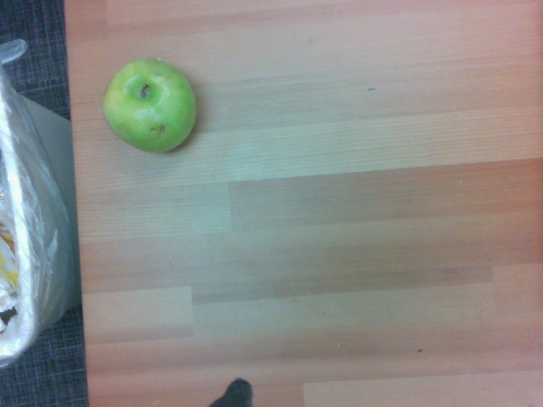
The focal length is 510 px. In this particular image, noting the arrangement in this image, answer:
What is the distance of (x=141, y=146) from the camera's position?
0.402m

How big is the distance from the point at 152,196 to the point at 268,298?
13.4 centimetres

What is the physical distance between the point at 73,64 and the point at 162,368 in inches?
10.80

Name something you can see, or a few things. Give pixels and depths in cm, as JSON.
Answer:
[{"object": "white waste bin", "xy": [25, 237], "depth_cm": 52.6}, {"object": "light yellow-green apple", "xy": [149, 104], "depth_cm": 38.6}]

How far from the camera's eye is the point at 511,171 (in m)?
0.436

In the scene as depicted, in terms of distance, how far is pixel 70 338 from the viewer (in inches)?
36.85

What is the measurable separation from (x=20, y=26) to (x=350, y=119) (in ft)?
2.635

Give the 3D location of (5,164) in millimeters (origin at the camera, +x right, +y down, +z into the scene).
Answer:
(-273, -34, 530)

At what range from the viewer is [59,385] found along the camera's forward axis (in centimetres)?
93.5

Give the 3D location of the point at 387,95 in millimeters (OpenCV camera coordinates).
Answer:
(98, -88, 442)

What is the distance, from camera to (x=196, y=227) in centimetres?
44.5

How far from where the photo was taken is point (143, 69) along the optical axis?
0.391 meters

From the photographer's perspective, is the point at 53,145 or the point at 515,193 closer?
the point at 515,193

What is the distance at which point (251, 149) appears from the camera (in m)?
0.445

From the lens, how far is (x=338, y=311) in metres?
0.438

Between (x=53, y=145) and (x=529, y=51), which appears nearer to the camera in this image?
(x=529, y=51)

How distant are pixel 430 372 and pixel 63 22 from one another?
0.892 m
